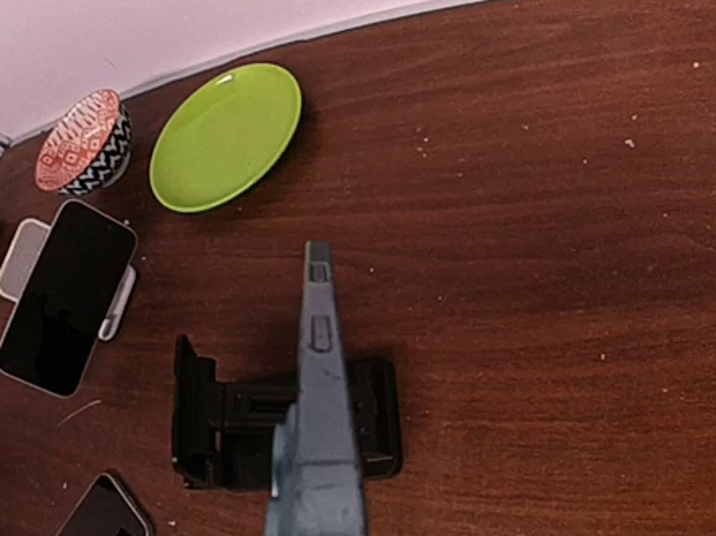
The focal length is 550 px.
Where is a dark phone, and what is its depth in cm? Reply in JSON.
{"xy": [49, 339], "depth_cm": 38.5}
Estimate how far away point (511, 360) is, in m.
0.281
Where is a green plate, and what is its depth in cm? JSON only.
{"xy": [225, 136], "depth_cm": 45.1}
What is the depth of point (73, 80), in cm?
59.7
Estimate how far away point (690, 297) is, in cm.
24.6
